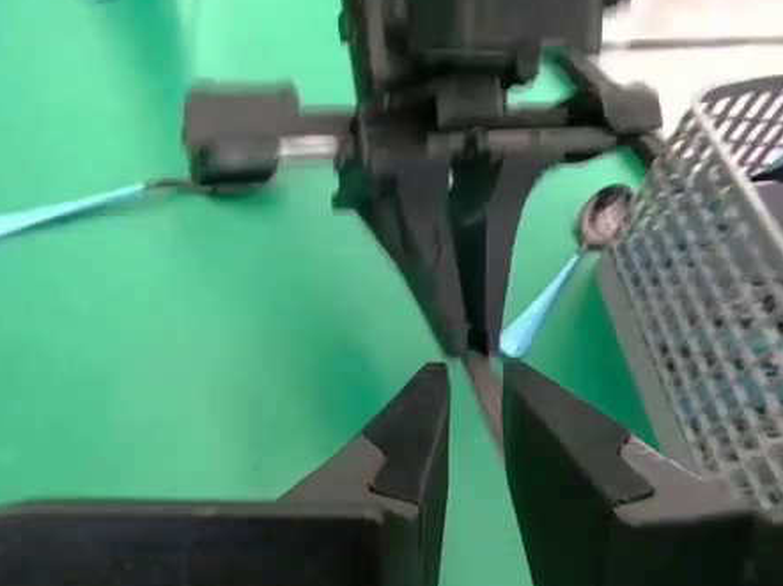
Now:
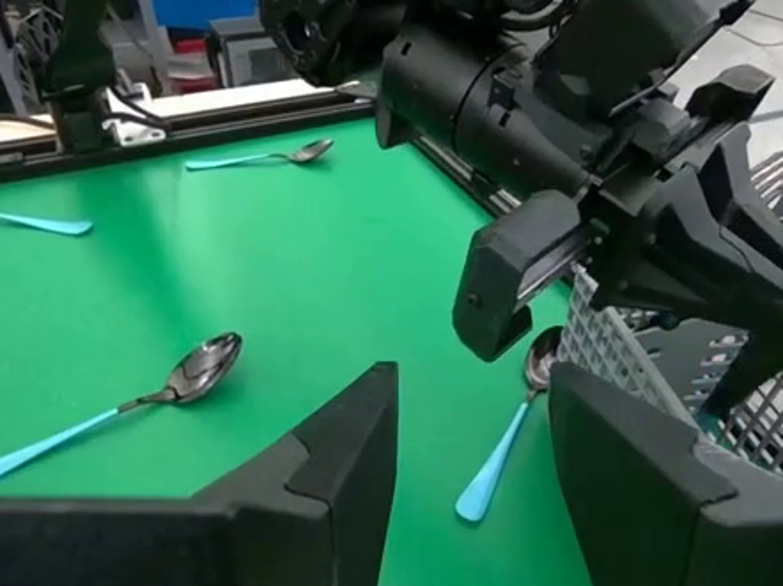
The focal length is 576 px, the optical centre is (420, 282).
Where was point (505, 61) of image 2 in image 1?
out of view
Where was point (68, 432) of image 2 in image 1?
[89, 201]
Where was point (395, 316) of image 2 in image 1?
hidden
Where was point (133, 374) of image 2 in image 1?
[160, 155]
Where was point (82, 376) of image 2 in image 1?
[104, 147]
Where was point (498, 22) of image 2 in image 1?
moved
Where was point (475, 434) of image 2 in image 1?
[520, 277]
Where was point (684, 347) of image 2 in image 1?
out of view
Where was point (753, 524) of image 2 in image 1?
on the gripper
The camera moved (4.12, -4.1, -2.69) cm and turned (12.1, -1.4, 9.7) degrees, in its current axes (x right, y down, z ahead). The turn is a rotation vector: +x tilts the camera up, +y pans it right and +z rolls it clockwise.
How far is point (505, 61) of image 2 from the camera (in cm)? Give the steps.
In image 1: out of view, so can't triangulate
Depth ≈ 22.4 cm
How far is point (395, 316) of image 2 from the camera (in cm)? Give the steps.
In image 1: hidden, so can't triangulate
Depth ≈ 48.0 cm
